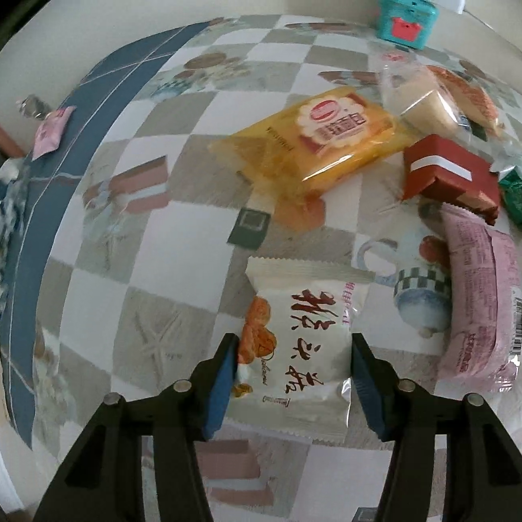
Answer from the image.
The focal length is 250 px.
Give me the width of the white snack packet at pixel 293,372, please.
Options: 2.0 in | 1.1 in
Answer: 2.0 in
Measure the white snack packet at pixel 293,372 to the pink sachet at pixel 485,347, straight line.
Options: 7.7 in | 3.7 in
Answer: 3.7 in
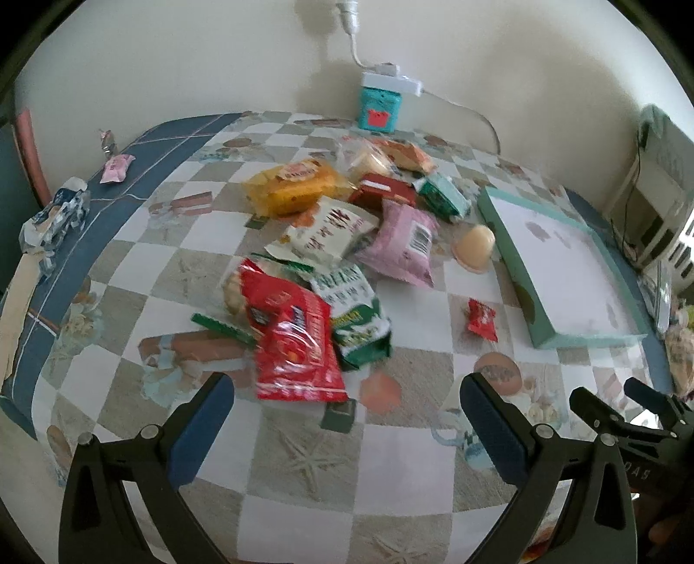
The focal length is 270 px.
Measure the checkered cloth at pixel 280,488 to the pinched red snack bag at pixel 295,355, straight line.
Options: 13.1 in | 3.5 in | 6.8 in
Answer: 3.5 in
